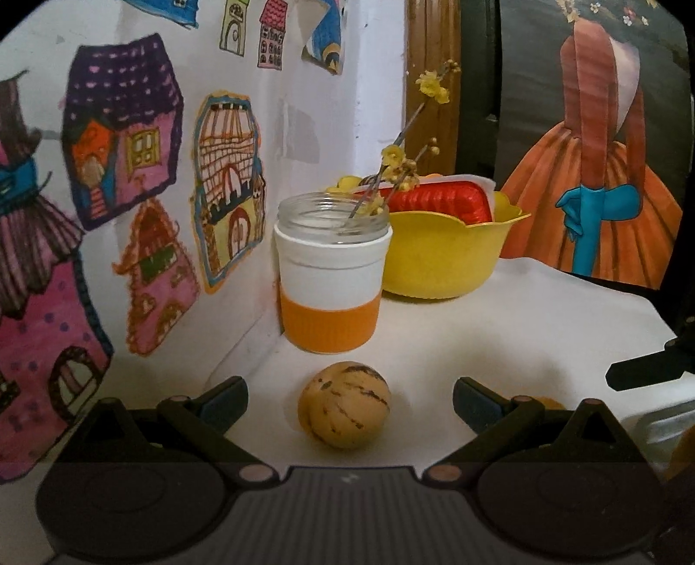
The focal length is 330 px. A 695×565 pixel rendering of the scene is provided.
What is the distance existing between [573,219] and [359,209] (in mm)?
623

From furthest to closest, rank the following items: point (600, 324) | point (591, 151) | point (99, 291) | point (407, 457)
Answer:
point (591, 151), point (600, 324), point (407, 457), point (99, 291)

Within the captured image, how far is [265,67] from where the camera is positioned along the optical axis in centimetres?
16.6

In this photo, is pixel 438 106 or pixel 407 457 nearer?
pixel 407 457

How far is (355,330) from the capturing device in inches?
9.43

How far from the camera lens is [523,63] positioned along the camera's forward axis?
453mm

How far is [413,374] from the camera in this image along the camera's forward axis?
0.230 m

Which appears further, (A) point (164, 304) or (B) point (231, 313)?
(B) point (231, 313)

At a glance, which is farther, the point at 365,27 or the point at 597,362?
the point at 365,27

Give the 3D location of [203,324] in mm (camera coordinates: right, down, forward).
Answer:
(-74, 11, 150)

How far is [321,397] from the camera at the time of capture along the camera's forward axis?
155 mm

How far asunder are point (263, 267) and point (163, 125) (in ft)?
0.434

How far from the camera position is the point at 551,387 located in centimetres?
21.3

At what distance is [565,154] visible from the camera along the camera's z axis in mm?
524

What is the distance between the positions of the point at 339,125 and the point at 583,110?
22.27 inches

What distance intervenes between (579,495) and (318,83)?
13.20 inches

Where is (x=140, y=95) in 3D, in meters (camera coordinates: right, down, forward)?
(-0.075, -0.073, 0.078)

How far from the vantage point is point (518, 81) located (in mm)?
476

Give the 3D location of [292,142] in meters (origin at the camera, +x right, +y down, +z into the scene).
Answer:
(-0.047, -0.129, 0.235)

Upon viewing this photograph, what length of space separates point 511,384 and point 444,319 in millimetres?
96

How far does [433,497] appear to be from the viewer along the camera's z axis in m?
0.048

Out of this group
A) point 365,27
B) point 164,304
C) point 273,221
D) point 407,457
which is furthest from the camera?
point 365,27

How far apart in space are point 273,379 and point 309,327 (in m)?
0.046
